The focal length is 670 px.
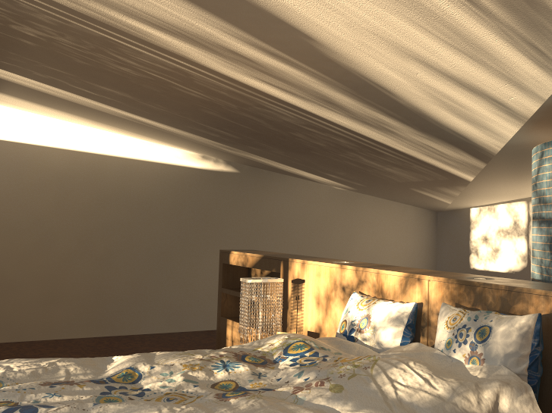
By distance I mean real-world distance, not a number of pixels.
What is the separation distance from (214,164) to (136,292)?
5.34 ft

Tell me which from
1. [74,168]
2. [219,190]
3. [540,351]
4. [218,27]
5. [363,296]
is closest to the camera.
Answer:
[540,351]

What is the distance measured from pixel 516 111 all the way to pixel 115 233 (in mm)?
4688

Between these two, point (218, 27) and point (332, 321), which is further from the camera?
point (332, 321)

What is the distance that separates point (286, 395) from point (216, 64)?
225 cm

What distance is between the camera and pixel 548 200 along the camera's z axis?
369 centimetres

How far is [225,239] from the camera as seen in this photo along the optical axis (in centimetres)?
775

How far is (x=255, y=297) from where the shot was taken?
4.19 meters

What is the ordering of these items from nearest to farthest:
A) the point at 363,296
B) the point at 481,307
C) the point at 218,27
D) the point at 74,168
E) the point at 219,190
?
the point at 481,307, the point at 218,27, the point at 363,296, the point at 74,168, the point at 219,190

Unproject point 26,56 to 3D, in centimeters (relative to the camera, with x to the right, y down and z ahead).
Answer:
(-166, -101, 471)

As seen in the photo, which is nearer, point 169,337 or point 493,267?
point 169,337

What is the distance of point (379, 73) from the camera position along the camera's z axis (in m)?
3.61

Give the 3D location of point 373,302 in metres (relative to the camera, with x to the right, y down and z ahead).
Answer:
(0.50, 0.50, 3.45)

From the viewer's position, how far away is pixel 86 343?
22.3 feet

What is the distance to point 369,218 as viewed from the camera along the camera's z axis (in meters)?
8.58

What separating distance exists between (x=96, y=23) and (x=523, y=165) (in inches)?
141

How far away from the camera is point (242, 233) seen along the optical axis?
7840mm

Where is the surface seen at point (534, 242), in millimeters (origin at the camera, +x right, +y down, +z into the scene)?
(1577, 226, 3973)

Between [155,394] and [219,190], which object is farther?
[219,190]

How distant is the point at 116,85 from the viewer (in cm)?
506

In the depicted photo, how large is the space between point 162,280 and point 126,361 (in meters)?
4.55

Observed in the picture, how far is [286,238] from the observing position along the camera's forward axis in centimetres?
808

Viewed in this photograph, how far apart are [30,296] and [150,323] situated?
1217 mm
